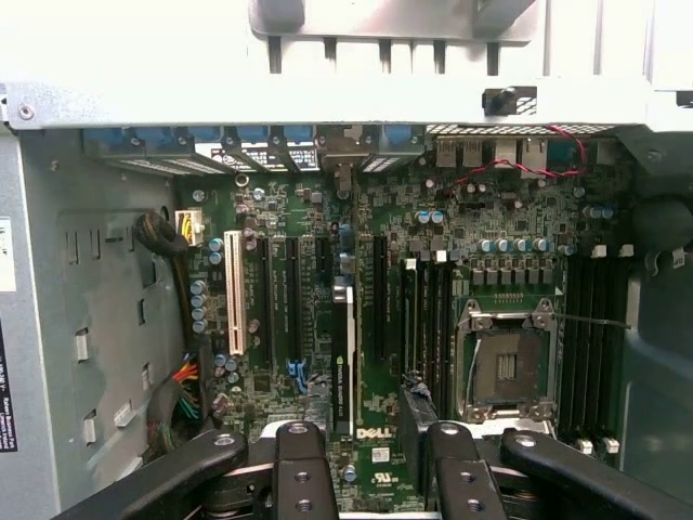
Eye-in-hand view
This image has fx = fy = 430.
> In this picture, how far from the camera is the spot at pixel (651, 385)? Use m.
approx. 0.298 meters
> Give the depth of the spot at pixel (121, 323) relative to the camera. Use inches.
approx. 8.7 inches
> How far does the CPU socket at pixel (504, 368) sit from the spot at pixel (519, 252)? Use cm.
approx. 8.8 centimeters
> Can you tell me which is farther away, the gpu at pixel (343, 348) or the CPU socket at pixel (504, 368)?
the CPU socket
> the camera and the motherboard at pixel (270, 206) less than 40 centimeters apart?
yes
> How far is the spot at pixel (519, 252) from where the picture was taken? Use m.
approx. 0.310 meters
